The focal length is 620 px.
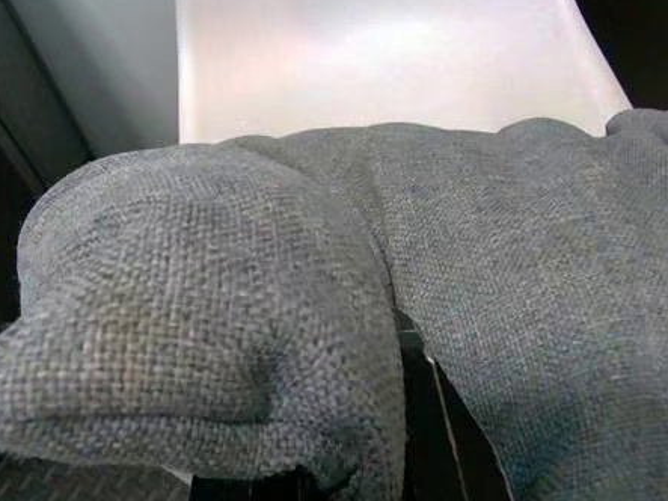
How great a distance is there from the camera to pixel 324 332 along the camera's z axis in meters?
0.062

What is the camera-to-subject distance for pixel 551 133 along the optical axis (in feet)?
0.493

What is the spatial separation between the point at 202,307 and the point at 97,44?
86.8cm

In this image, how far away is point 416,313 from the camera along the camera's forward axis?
102 millimetres

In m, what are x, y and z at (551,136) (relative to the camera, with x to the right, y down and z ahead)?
(0.051, -0.027, 0.148)

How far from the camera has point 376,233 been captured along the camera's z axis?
0.114 metres

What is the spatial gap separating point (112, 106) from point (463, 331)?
893 mm

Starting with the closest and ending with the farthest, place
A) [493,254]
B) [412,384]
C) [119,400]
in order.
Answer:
[119,400], [412,384], [493,254]

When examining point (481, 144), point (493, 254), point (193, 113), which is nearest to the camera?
point (493, 254)

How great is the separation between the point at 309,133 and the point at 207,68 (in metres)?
0.500

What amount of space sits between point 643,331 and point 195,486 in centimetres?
7.0

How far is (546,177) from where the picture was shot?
0.421 ft

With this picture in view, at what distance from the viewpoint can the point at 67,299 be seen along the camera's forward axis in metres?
0.059

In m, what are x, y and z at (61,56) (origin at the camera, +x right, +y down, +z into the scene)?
(-0.374, -0.266, 0.816)

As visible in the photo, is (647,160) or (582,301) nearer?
(582,301)

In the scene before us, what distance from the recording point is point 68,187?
8.7cm

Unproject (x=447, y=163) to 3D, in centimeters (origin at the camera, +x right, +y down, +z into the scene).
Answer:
(2.4, -1.8, 13.2)

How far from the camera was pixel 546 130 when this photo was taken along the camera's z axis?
0.502 feet

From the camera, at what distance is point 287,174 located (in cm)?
8.4

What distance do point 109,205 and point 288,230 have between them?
2.1 cm

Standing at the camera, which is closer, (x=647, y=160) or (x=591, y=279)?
(x=591, y=279)

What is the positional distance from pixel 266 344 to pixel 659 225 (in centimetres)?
8.7
